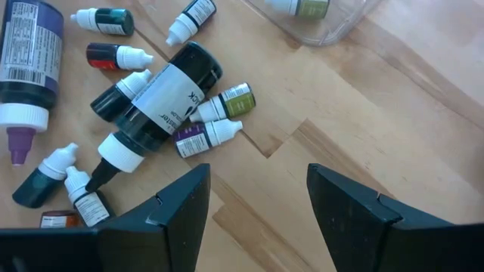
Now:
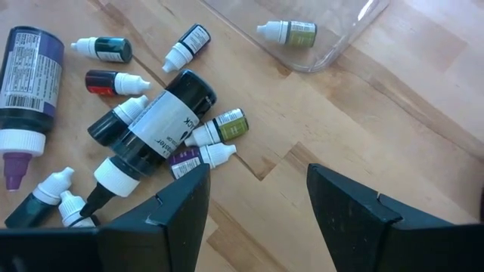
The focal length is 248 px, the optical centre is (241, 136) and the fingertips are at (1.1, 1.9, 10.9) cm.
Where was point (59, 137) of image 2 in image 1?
[63, 112]
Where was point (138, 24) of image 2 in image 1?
out of view
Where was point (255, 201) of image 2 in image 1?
[262, 179]
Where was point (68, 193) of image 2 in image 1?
[73, 169]
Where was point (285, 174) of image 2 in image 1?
[292, 152]
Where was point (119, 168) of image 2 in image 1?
[123, 144]
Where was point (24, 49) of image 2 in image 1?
[22, 20]
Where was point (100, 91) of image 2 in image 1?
[102, 65]
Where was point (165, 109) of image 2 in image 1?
[169, 83]
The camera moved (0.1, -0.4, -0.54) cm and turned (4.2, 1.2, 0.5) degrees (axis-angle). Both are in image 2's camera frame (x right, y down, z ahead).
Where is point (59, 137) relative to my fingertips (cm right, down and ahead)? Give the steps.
Match in image 1: (63, 112)
Lens distortion: small
With the camera's turn undone = (63, 112) rotated by (-4.2, -1.2, -0.5) degrees = (56, 132)
Disparity in y = 132 - 137 = -5 px, too small to triangulate
Depth: about 19.5 cm
Right of the camera = (x - centre x) * depth / focal length = (59 - 241) * 19.5 / 248 = -14.3 cm
Down from the camera = (y - centre y) * depth / focal length = (137 - 136) * 19.5 / 248 = 0.1 cm
Offset = (right, down, depth) - fingertips = (-14.3, 0.1, 19.5) - (1.1, 1.9, 10.9) = (-15.4, -1.8, 8.6) cm
Is that point where the fingertips would close? no
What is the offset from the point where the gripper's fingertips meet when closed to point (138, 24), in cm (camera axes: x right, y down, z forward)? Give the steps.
Match in image 1: out of view, so can't triangulate
Depth: about 22.6 cm
Right of the camera = (x - centre x) * depth / focal length = (138 - 241) * 22.6 / 248 = -9.4 cm
Down from the camera = (y - centre y) * depth / focal length = (24 - 136) * 22.6 / 248 = -10.2 cm
Offset = (right, down, depth) - fingertips = (-9.4, -10.2, 22.6) - (1.1, 1.9, 10.9) = (-10.5, -12.1, 11.7) cm
Is that point where the fingertips would close? no
